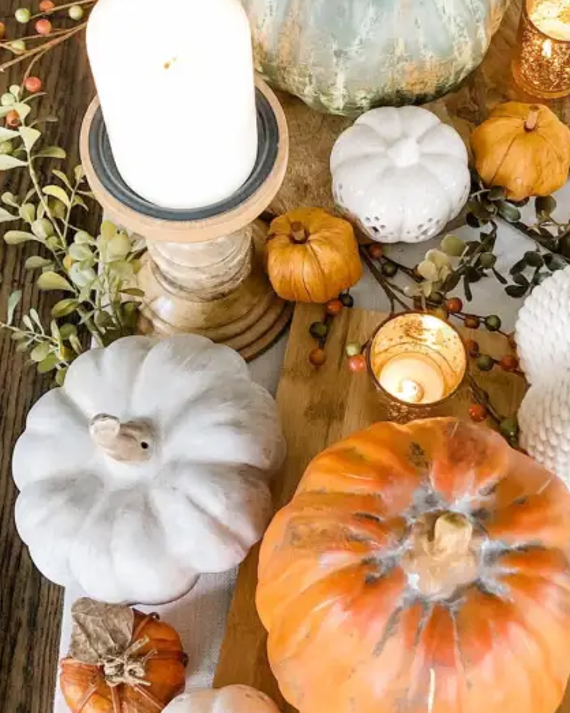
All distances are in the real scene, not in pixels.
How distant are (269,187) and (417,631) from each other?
0.28 m

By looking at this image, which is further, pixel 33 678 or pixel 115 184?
pixel 33 678

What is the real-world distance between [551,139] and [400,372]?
24cm

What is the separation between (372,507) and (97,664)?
0.24m

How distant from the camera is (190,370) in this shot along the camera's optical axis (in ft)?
2.33

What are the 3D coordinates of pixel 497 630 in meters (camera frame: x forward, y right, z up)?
(0.58, 0.12, -0.15)

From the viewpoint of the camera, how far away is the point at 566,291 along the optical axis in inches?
26.7

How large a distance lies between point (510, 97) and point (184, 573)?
0.51 metres

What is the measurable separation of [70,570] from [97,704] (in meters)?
0.09

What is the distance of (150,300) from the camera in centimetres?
83

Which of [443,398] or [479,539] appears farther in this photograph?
[443,398]

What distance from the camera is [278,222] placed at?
0.81 meters

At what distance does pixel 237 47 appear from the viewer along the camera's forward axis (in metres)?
0.56

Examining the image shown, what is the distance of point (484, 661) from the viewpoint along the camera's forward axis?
22.8 inches

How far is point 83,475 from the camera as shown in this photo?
70 centimetres

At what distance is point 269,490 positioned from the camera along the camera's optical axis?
2.37ft

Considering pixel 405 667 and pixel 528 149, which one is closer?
pixel 405 667

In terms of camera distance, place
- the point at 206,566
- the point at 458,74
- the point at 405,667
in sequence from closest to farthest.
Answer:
1. the point at 405,667
2. the point at 206,566
3. the point at 458,74

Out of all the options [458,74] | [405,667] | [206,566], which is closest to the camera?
[405,667]

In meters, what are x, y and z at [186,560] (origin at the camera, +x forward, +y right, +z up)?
(0.69, -0.06, -0.13)

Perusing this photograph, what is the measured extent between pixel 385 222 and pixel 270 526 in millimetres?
271

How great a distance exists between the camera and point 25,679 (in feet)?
2.60

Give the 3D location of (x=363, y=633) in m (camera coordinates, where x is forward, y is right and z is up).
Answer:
(0.58, 0.04, -0.15)
